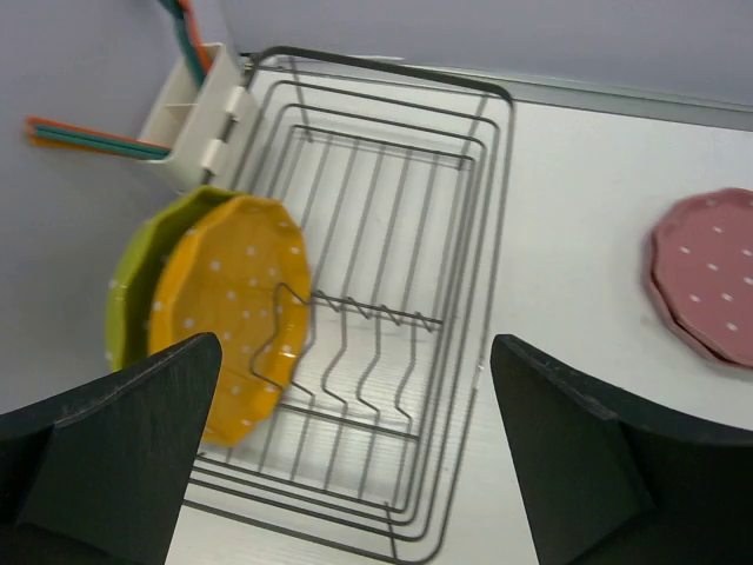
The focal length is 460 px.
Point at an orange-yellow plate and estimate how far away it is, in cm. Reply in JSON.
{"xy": [230, 294], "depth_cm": 35.3}
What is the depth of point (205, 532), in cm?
40.2
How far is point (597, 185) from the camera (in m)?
0.515
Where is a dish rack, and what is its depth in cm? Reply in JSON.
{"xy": [482, 260], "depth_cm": 48.6}
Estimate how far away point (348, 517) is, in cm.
40.3
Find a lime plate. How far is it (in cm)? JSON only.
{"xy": [127, 301], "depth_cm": 28.1}
